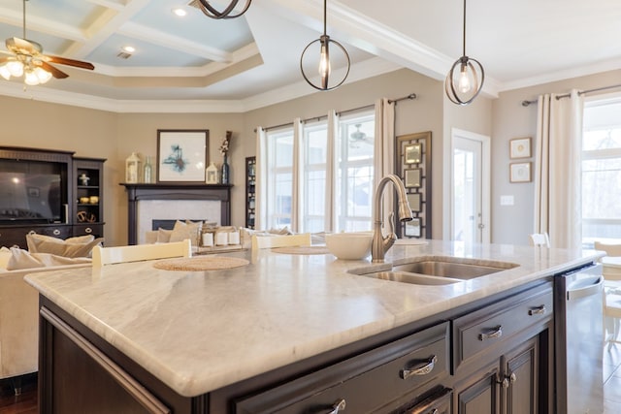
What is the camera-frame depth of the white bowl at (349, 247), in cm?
181.4
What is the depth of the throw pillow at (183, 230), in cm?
446.1
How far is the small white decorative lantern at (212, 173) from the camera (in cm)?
698.0
